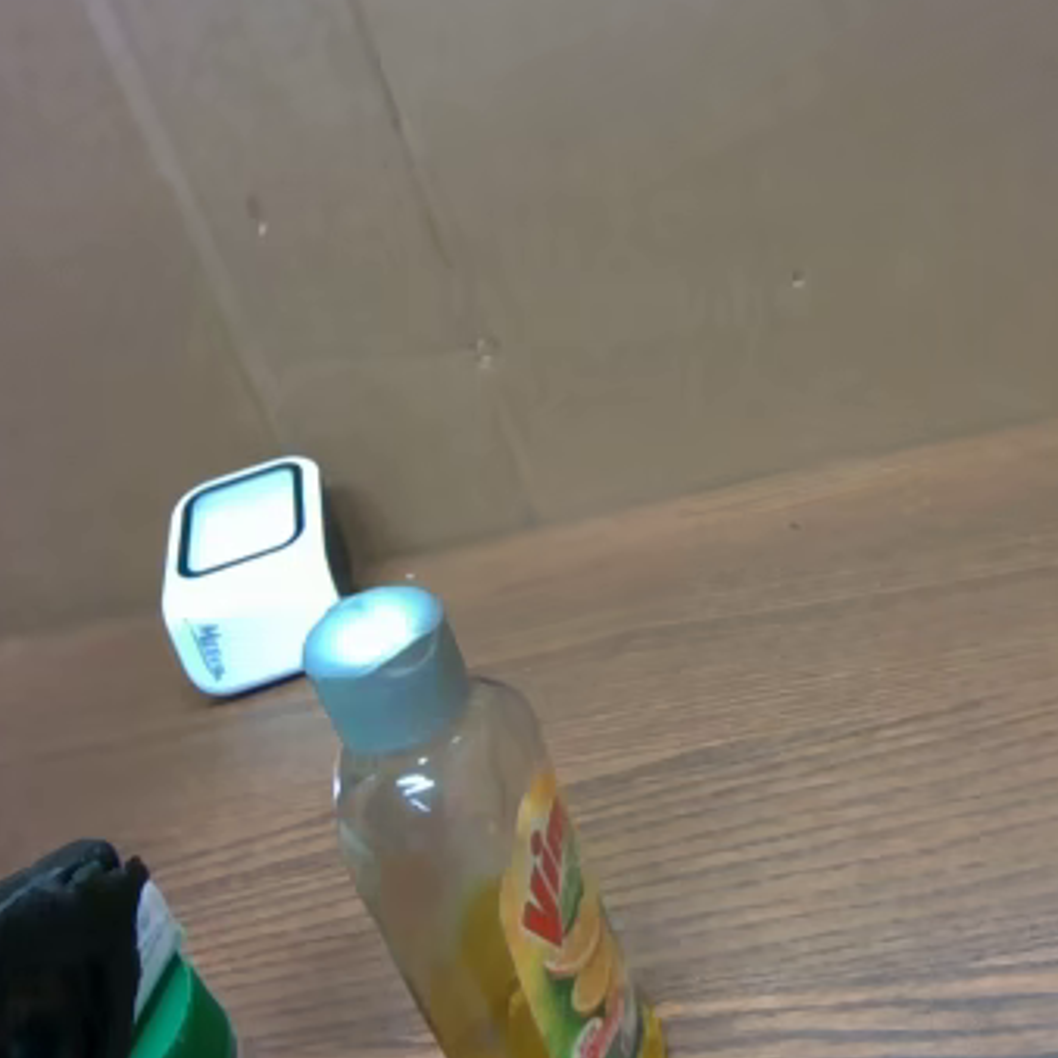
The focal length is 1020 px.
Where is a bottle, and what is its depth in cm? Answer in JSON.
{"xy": [475, 884], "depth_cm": 22.2}
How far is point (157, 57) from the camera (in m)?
0.546
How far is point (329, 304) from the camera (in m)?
0.605
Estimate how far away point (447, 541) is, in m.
0.674
